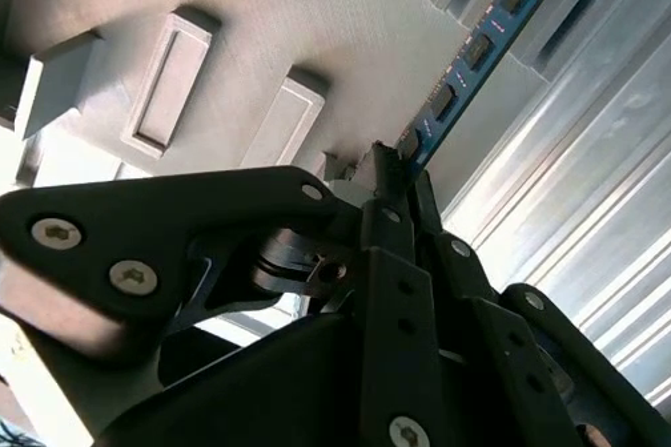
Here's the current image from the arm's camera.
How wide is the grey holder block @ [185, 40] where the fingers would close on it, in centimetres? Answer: about 1.7cm
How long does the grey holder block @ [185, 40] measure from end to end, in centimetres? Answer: about 6.1cm
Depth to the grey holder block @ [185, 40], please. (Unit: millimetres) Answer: about 194mm
